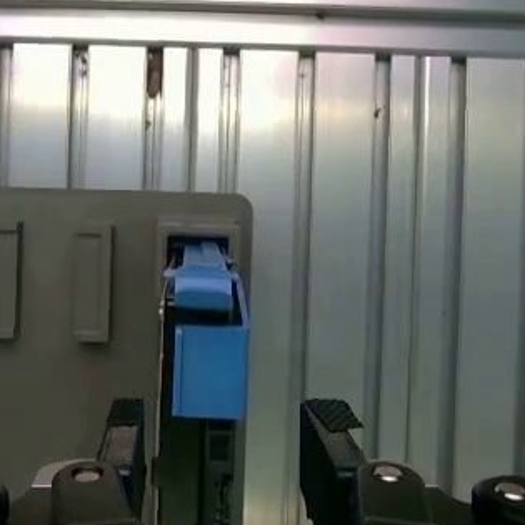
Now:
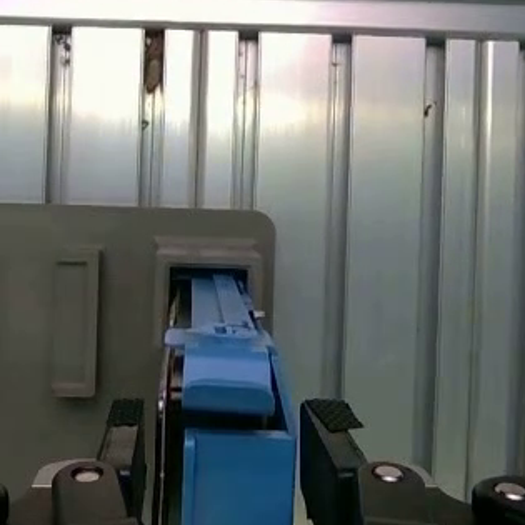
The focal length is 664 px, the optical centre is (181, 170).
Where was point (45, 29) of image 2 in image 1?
[67, 47]
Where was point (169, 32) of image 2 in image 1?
[167, 49]
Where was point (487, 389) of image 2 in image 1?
[424, 338]
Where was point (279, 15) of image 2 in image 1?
[256, 36]
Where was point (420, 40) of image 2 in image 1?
[370, 56]
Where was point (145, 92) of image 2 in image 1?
[148, 98]
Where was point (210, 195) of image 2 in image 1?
[201, 181]
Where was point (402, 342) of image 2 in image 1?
[355, 300]
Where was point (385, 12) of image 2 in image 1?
[342, 33]
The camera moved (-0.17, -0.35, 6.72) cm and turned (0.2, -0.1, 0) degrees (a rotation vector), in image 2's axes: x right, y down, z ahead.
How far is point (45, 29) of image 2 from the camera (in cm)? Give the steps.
Match in image 1: (67, 47)
Lens distortion: small
Without the rotation = (67, 47) rotated by (-0.2, 0.1, 0) degrees = (68, 49)
Shift in x = 68 - 45 = 23 px
Pixels from centre = 68 - 181 = -113 px
Depth = (focal length * move right - pixels from centre * move ahead) / shift = (664 * (-0.17) - (-113) * 6.72) / 23 = (-112.88 - (-759.36)) / 23 = 646.48 / 23 = 28.1 cm
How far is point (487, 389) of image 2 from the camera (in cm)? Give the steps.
Match in image 1: (424, 338)
Lens distortion: small
Without the rotation = (424, 338) rotated by (-0.2, 0.1, 0) degrees = (426, 341)
Shift in x = 426 - 487 = -61 px
Pixels from centre = 426 - 181 = 245 px
Depth = (focal length * move right - pixels from centre * move ahead) / shift = (664 * (-0.17) - 245 * 6.72) / (-61) = (-112.88 - 1646.4) / (-61) = -1759.28 / (-61) = 28.8 cm
